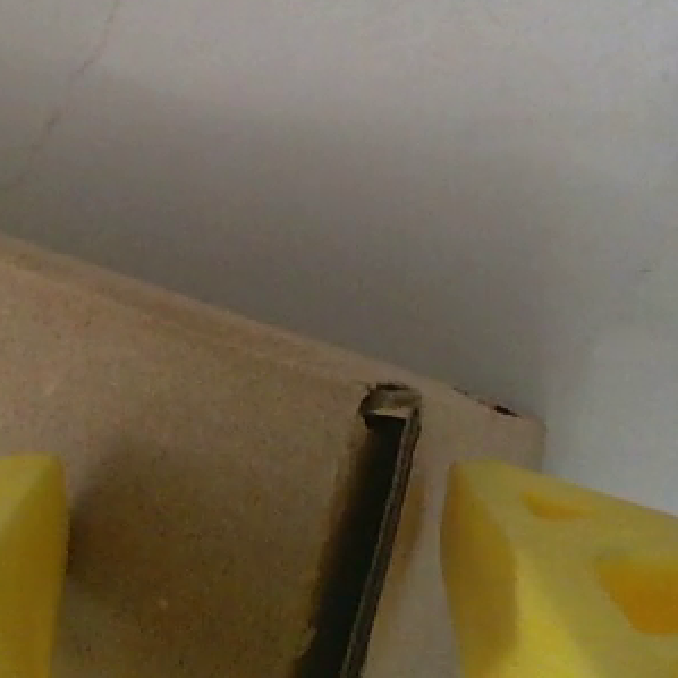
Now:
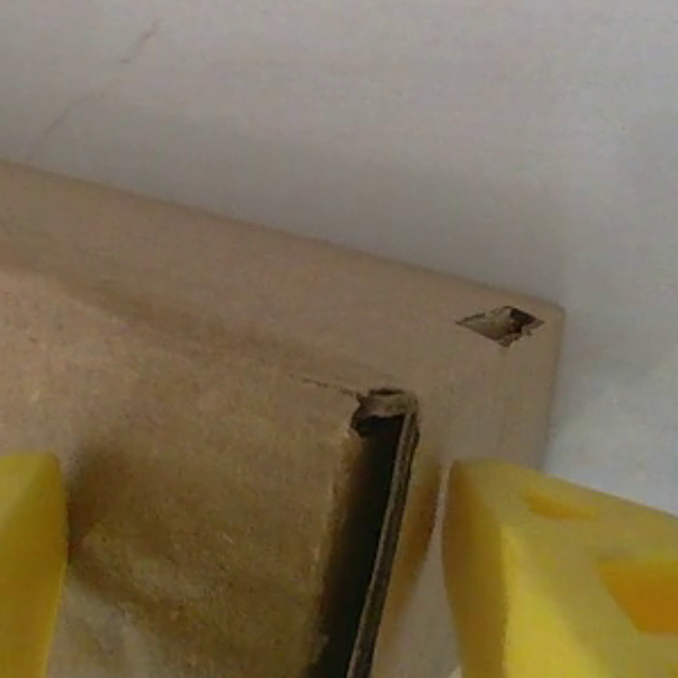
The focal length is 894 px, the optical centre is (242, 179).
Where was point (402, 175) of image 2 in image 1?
[287, 233]
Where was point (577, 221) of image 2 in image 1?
[443, 262]
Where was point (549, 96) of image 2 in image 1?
[406, 148]
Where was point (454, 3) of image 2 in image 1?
[314, 69]
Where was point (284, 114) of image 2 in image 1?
[179, 184]
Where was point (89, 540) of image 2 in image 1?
moved
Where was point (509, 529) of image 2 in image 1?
on the gripper
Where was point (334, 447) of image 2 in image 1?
moved
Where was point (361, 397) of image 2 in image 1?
on the gripper
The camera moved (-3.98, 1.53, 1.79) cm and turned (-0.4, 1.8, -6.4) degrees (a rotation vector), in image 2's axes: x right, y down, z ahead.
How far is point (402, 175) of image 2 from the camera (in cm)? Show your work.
In image 1: (287, 233)
Lens distortion: small
Without the rotation = (287, 233) rotated by (0.4, -1.8, 6.4) degrees = (253, 230)
Shift in x = 253 - 402 = -149 px
Pixels from centre = 253 - 242 = 11 px
Depth = (focal length * move right - pixels from centre * move ahead) / shift = (894 * (-3.98) - 11 * 1.79) / (-149) = (-3558.12 - 19.69) / (-149) = -3577.81 / (-149) = 24.0 cm
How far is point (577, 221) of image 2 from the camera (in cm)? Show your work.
In image 1: (443, 262)
Lens distortion: small
Without the rotation = (443, 262) rotated by (0.4, -1.8, 6.4) degrees = (404, 275)
Shift in x = 404 - 577 = -173 px
Pixels from centre = 404 - 242 = 162 px
Depth = (focal length * move right - pixels from centre * move ahead) / shift = (894 * (-3.98) - 162 * 1.79) / (-173) = (-3558.12 - 289.98) / (-173) = -3848.1 / (-173) = 22.2 cm
